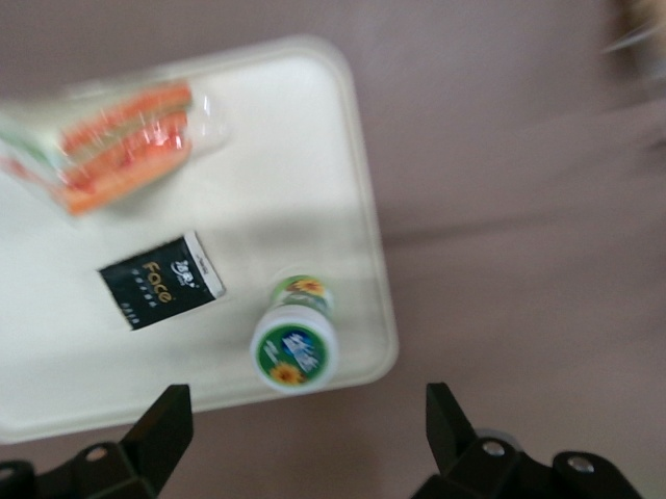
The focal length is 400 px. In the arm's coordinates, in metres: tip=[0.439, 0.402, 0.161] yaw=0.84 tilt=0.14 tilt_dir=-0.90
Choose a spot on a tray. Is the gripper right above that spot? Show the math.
Tray: pixel (278, 205)
Going straight down, the gripper lands at: (330, 261)
Error right in the image: about -0.040 m
Error up in the image: about 0.046 m
Image right, in the arm's axes = (cos(yaw), sin(yaw)) = (cos(0.84), sin(0.84)) = (0.667, 0.745)
Image up, in the arm's axes = (-sin(yaw), cos(yaw)) = (-0.745, 0.667)
Move = error right * image right + error up * image up = -0.040 * (0.667, 0.745) + 0.046 * (-0.745, 0.667) = (-0.061, 0.001) m
New position = tip + move = (0.439, 0.402) + (-0.061, 0.001) = (0.378, 0.403) m
Length of the move = sqrt((-0.061)^2 + 0.001^2) = 0.061 m
Lined up (within 0.02 m)? 0.061 >= 0.02, so no
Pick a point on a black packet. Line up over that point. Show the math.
Black packet: pixel (164, 281)
Going straight down, the gripper lands at: (330, 261)
Error right in the image: about -0.122 m
Error up in the image: about -0.005 m
Image right, in the arm's axes = (cos(yaw), sin(yaw)) = (cos(0.84), sin(0.84)) = (0.667, 0.745)
Image up, in the arm's axes = (-sin(yaw), cos(yaw)) = (-0.745, 0.667)
Move = error right * image right + error up * image up = -0.122 * (0.667, 0.745) + (-0.005) * (-0.745, 0.667) = (-0.078, -0.094) m
New position = tip + move = (0.439, 0.402) + (-0.078, -0.094) = (0.361, 0.308) m
Length of the move = sqrt((-0.078)^2 + (-0.094)^2) = 0.122 m
Lined up before moving (within 0.02 m)? 0.122 >= 0.02, so no
